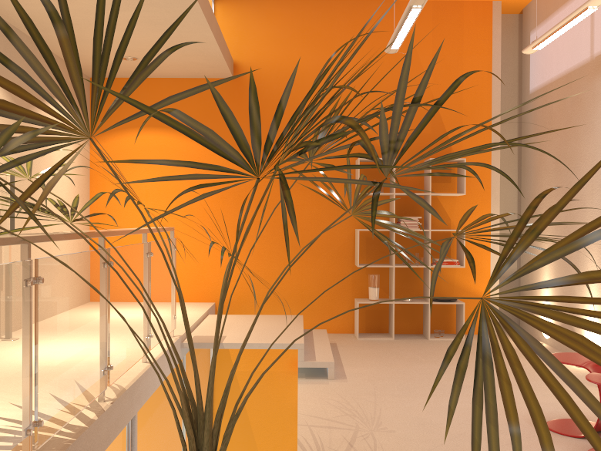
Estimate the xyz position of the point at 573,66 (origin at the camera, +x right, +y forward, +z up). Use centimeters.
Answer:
(266, 667, 154)

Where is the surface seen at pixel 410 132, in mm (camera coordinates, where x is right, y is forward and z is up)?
(1269, 7913, 1078)

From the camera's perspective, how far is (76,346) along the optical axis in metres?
3.08

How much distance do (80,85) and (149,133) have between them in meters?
6.08

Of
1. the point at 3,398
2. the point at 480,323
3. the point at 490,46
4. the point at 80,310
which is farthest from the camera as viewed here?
the point at 490,46

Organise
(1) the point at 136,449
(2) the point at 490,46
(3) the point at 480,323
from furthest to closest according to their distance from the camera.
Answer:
(2) the point at 490,46
(1) the point at 136,449
(3) the point at 480,323

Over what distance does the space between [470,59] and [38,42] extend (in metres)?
6.75

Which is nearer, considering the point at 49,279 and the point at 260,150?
the point at 260,150

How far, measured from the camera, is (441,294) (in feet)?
26.0

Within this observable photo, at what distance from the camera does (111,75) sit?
2.06m

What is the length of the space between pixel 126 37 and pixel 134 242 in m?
6.09

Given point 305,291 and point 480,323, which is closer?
point 480,323

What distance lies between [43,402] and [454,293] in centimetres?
595

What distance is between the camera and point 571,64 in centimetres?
673

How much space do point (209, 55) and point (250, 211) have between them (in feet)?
6.26

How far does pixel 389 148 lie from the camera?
211 cm

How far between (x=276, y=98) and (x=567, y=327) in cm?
399

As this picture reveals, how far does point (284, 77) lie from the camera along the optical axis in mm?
7901

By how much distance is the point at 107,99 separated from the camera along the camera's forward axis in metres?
7.90

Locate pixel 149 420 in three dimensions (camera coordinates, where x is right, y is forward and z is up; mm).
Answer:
(-1028, 4651, -1330)

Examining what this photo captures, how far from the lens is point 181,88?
25.9ft

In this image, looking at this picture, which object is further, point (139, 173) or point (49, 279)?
point (139, 173)

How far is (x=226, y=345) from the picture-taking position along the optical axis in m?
5.62
